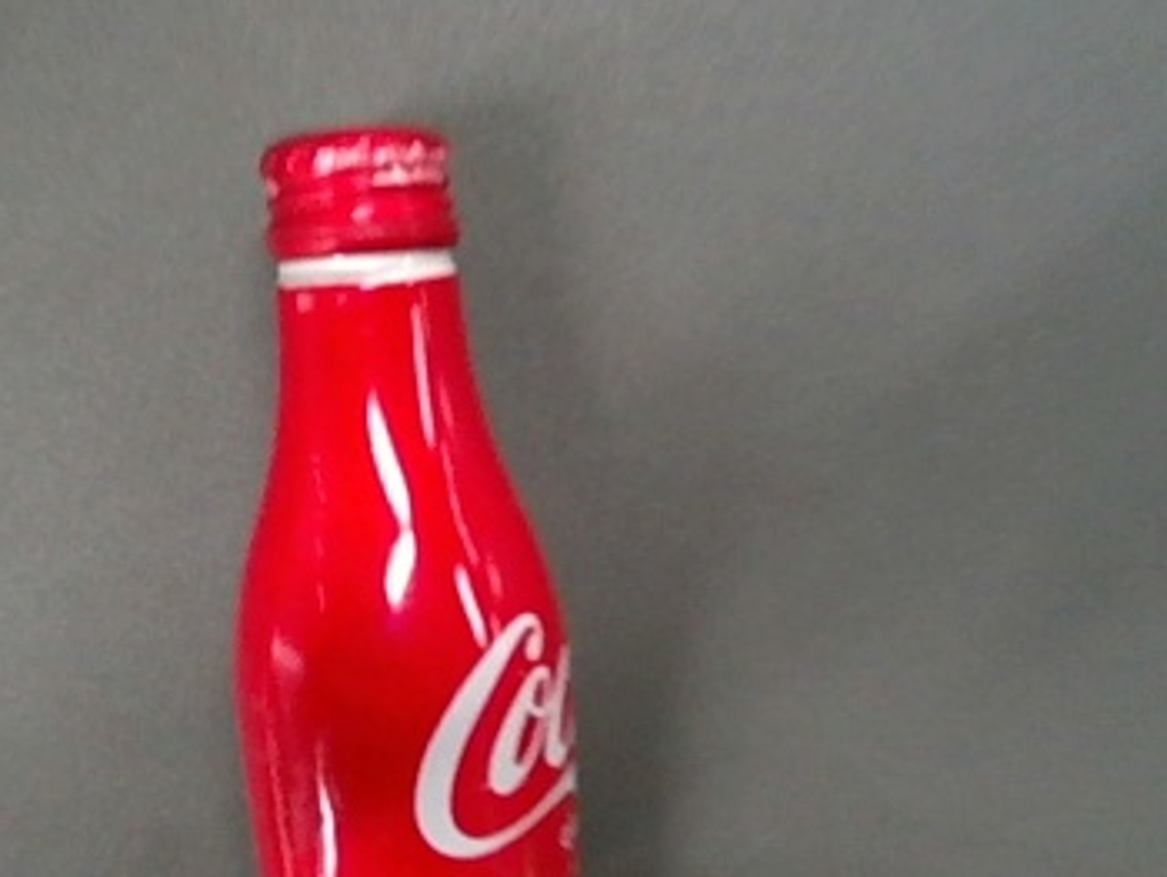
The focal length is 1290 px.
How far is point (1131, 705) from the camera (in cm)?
22.7
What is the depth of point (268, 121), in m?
0.21
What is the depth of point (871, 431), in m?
0.22
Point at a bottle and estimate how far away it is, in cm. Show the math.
Location: (408, 681)
Opposite edges: (242, 729), (572, 710)
Size in pixels = sqrt((572 - 242)^2 + (729 - 710)^2) = 331 px
Actual size ≈ 4.9 cm
Distance from the camera = focal length * actual size / size in pixels = 1290 * 4.9 / 331 = 19.1 cm
